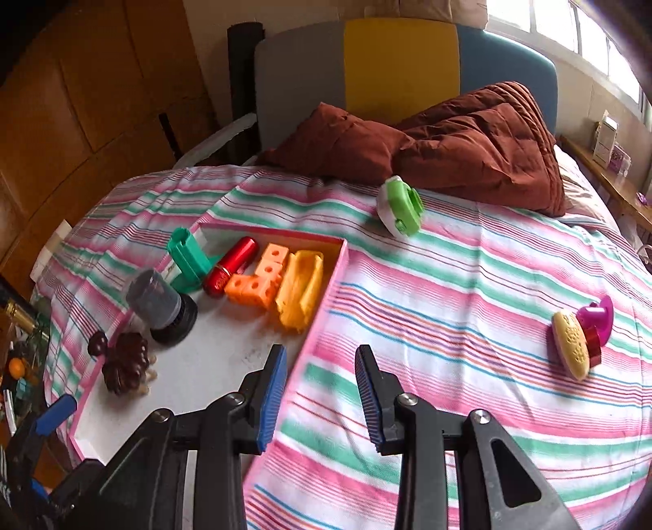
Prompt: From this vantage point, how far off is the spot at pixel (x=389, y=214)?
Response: 0.229 meters.

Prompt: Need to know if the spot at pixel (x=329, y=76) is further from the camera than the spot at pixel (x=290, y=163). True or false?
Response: True.

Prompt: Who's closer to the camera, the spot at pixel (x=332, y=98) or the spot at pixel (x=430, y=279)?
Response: The spot at pixel (x=430, y=279).

